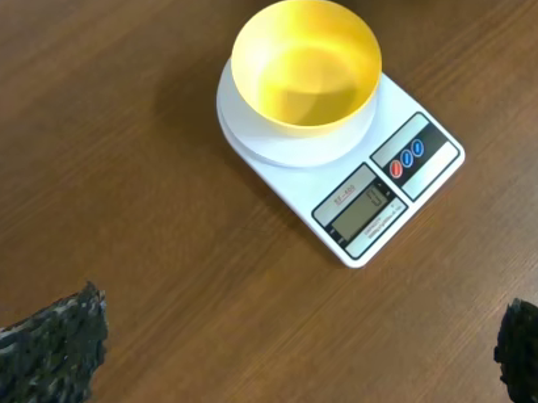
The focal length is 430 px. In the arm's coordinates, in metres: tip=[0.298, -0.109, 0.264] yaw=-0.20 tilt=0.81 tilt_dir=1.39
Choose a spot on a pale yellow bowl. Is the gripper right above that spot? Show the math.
Pale yellow bowl: pixel (306, 53)
Spot straight below the gripper: (311, 326)
Error right in the picture ≈ -0.006 m
Error up in the picture ≈ 0.236 m
Picture right, in the arm's axes = (cos(yaw), sin(yaw)) = (cos(-0.20), sin(-0.20)) = (0.980, -0.199)
Picture up, in the arm's axes = (-sin(yaw), cos(yaw)) = (0.199, 0.980)
Move = error right * picture right + error up * picture up = -0.006 * (0.980, -0.199) + 0.236 * (0.199, 0.980) = (0.041, 0.232) m
New position = tip + move = (0.298, -0.109) + (0.041, 0.232) = (0.339, 0.123) m
Distance to move = sqrt(0.041^2 + 0.232^2) = 0.236 m
Lined up (within 0.02 m)? 0.236 >= 0.02, so no
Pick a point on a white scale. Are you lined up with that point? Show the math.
White scale: pixel (356, 176)
Spot straight below the gripper: (311, 326)
Error right in the picture ≈ 0.038 m
Error up in the picture ≈ 0.124 m
Picture right, in the arm's axes = (cos(yaw), sin(yaw)) = (cos(-0.20), sin(-0.20)) = (0.980, -0.199)
Picture up, in the arm's axes = (-sin(yaw), cos(yaw)) = (0.199, 0.980)
Move = error right * picture right + error up * picture up = 0.038 * (0.980, -0.199) + 0.124 * (0.199, 0.980) = (0.062, 0.114) m
New position = tip + move = (0.298, -0.109) + (0.062, 0.114) = (0.360, 0.005) m
Distance to move = sqrt(0.062^2 + 0.114^2) = 0.130 m
Lined up (within 0.02 m)? 0.130 >= 0.02, so no
